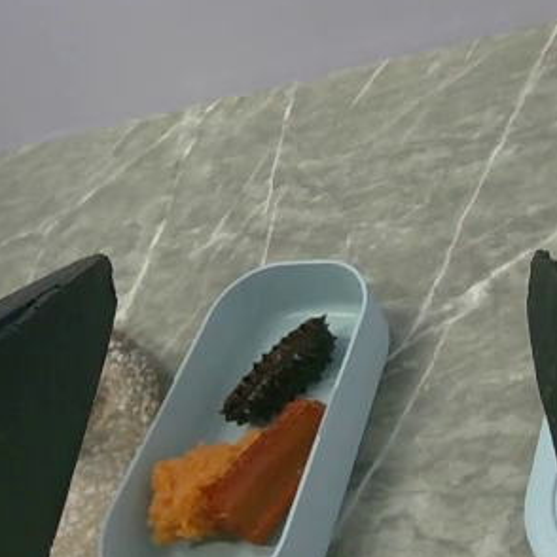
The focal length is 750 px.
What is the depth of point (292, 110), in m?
0.651
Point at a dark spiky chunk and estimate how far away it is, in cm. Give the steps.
Location: (296, 362)
Opposite edges: (232, 419), (330, 332)
Span in pixels = sqrt((330 - 232)^2 + (419 - 332)^2) = 131 px
Actual span: about 6.8 cm
Depth = focal length * actual span / span in pixels = 750 * 6.8 / 131 = 38.9 cm
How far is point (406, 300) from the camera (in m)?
0.433
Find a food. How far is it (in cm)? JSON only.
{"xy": [179, 518], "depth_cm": 33.8}
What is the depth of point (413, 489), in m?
0.343
